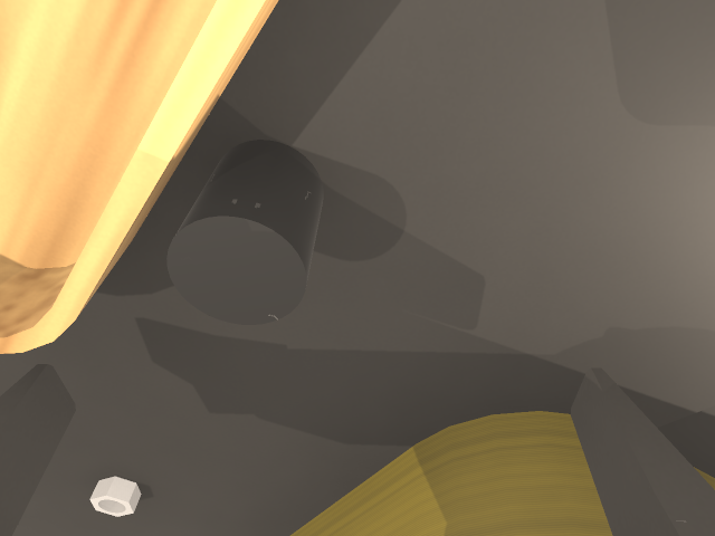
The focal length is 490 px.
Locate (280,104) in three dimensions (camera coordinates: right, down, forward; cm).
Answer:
(-1.3, -2.8, 8.3)

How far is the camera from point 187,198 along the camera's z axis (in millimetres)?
95

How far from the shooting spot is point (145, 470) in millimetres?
160

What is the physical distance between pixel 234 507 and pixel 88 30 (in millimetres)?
157

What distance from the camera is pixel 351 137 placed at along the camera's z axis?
0.282 ft

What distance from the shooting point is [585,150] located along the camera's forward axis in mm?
85

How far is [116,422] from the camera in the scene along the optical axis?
14.4 cm

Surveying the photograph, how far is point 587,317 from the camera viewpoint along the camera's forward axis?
110 millimetres

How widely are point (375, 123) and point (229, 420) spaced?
9.8 centimetres

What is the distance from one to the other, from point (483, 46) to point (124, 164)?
0.212ft

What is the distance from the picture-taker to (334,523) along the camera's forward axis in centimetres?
16.2

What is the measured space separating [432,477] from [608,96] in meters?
0.101

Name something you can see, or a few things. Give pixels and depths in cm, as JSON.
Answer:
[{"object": "nut", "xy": [116, 493], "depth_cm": 16.0}]

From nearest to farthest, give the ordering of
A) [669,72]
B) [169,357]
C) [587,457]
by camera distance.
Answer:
[669,72] → [587,457] → [169,357]

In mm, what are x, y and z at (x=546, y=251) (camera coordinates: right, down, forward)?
(38, -3, 99)

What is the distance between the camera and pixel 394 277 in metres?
0.105

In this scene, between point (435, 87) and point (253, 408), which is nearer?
point (435, 87)

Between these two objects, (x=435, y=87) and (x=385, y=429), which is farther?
(x=385, y=429)
